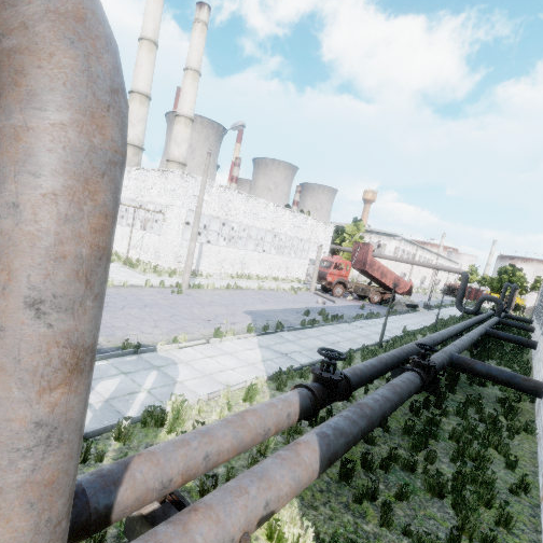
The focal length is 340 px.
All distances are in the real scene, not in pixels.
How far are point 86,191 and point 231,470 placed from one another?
5881 mm

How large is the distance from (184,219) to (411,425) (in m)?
22.8

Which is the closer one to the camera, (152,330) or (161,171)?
(152,330)

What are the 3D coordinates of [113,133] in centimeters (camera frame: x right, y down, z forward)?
(-77, -67, 166)

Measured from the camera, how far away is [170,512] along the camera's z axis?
4.21 meters

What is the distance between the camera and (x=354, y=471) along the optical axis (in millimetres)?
6491

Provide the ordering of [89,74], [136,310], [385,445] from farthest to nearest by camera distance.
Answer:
[136,310] → [385,445] → [89,74]

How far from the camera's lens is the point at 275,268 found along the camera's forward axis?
38733 millimetres

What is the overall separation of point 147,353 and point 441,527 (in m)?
8.17

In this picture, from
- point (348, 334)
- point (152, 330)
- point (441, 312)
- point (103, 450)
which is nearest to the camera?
point (103, 450)

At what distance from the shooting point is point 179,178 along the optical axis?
26.2 metres

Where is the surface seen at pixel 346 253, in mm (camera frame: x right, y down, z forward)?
(10658, -2502, 50315)

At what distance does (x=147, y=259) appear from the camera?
28.2 metres

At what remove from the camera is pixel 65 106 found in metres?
1.48

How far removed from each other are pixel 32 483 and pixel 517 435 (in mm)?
12687

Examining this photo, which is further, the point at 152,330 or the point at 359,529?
the point at 152,330

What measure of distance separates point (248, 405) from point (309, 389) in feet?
7.28

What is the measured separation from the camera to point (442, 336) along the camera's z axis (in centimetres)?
1752

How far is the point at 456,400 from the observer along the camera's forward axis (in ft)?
40.2

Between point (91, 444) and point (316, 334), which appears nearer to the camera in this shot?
point (91, 444)

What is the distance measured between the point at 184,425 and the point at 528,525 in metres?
6.69

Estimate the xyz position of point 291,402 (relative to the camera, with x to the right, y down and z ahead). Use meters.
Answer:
(0.36, 2.43, 6.36)

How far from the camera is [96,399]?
284 inches
